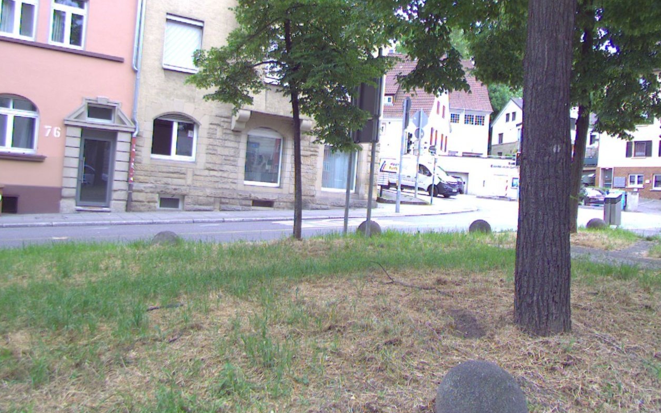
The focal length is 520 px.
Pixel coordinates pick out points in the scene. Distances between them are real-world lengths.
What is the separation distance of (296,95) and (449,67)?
141 inches

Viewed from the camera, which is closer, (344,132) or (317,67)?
(317,67)

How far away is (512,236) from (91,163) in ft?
49.9

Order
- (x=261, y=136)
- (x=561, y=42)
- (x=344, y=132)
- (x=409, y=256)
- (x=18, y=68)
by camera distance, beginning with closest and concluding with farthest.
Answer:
(x=561, y=42)
(x=409, y=256)
(x=344, y=132)
(x=18, y=68)
(x=261, y=136)

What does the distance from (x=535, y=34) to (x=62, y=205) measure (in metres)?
14.7

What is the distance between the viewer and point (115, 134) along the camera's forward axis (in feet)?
53.4

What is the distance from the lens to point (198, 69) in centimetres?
808

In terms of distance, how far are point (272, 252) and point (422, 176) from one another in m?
25.9

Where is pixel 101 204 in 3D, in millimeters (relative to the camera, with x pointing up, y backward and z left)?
(43, -15725, 7079)

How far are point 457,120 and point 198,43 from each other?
60.9 m

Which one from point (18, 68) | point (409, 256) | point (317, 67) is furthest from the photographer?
point (18, 68)

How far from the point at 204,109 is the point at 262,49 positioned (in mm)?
9808

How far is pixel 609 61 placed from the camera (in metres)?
10.4

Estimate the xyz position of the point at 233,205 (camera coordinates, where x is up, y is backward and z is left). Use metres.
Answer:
(0.04, -18.30, 3.47)

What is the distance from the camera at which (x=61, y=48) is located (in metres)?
15.3

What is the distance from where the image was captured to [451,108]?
6369 centimetres

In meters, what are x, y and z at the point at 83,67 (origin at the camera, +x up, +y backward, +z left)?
(4.15, -15.69, 7.71)

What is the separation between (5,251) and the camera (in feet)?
17.3

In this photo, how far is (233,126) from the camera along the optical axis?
18424mm

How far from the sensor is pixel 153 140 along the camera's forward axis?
2263 cm

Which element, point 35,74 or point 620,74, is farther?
point 35,74

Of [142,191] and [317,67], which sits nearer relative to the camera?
[317,67]

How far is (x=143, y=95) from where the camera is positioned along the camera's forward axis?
54.7ft
